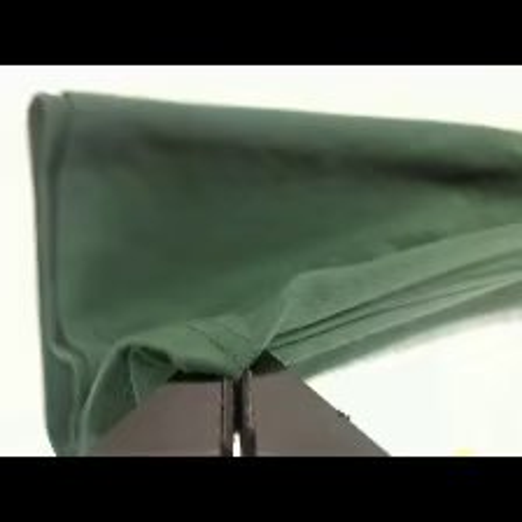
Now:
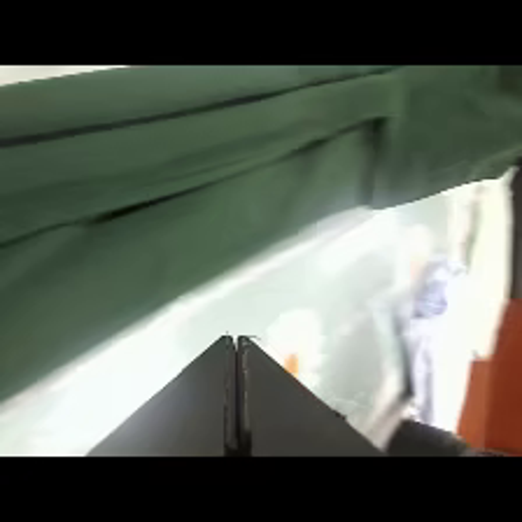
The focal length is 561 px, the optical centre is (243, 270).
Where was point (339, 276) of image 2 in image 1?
[520, 383]
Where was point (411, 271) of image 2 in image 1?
out of view
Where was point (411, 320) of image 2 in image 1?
out of view
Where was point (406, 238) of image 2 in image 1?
out of view
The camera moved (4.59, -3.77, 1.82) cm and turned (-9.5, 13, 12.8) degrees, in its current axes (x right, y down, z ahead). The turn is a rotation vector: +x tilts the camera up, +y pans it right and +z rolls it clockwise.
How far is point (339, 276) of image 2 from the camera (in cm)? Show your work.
Same point in image 1: (520, 383)
Lens distortion: small
Corrected for the turn = (520, 383) rotated by (9.5, -13, -12.8) degrees = (380, 239)
Parallax in x = 380 - 339 = 41 px
Pixels from centre = 380 - 243 = 137 px
Depth = (focal length · move right - pixels from centre · move ahead) / parallax = (561 · 4.59 - 137 · 1.82) / 41 = (2574.99 - 249.34) / 41 = 2325.65 / 41 = 56.7 cm
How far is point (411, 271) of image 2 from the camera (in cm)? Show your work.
Same point in image 1: out of view, so can't triangulate
Depth by eye ≈ 72.9 cm
